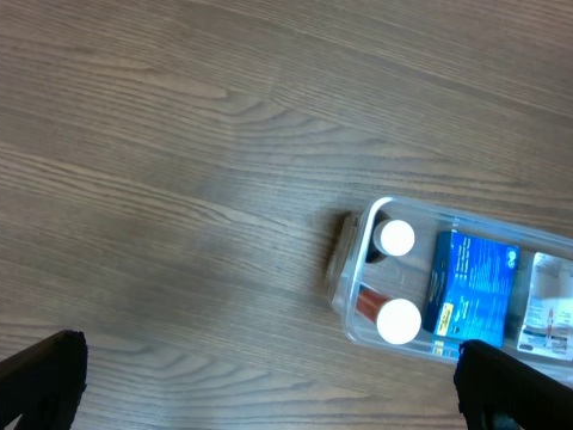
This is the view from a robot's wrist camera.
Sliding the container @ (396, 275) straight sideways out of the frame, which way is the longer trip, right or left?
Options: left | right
left
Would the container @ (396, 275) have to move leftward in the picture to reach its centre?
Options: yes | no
yes
